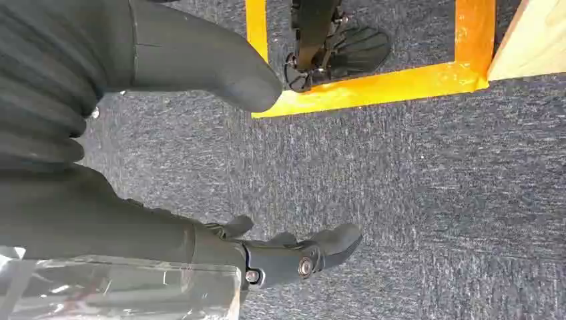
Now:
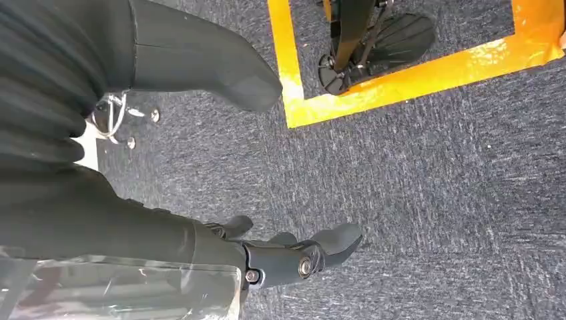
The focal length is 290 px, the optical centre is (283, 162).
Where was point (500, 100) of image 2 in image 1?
[435, 117]
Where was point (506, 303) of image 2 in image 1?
[418, 291]
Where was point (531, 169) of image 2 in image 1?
[452, 180]
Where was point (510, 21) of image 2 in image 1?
[452, 49]
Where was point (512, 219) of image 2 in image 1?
[432, 221]
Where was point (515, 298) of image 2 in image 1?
[425, 287]
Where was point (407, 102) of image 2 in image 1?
[360, 108]
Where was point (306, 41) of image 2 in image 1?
[277, 36]
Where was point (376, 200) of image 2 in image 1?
[324, 194]
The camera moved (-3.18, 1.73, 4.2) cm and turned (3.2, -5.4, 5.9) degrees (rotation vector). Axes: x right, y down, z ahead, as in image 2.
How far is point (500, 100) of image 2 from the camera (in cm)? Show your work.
Same point in image 1: (435, 117)
Lens distortion: small
Corrected for the turn = (435, 117) rotated by (-3.2, 5.4, -5.9) degrees = (465, 114)
Disparity in x = 465 - 500 = -35 px
Pixels from centre = 465 - 283 = 182 px
Depth = (focal length · move right - pixels from centre · move ahead) / disparity = (290 · (-3.18) - 182 · 4.2) / (-35) = (-922.2 - 764.4) / (-35) = -1686.6 / (-35) = 48.2 cm
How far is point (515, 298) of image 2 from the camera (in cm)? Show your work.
Same point in image 1: (425, 287)
Lens distortion: small
Corrected for the turn = (425, 287) rotated by (-3.2, 5.4, -5.9) degrees = (479, 296)
Disparity in x = 479 - 515 = -36 px
Pixels from centre = 479 - 283 = 196 px
Depth = (focal length · move right - pixels from centre · move ahead) / disparity = (290 · (-3.18) - 196 · 4.2) / (-36) = (-922.2 - 823.2) / (-36) = -1745.4 / (-36) = 48.5 cm
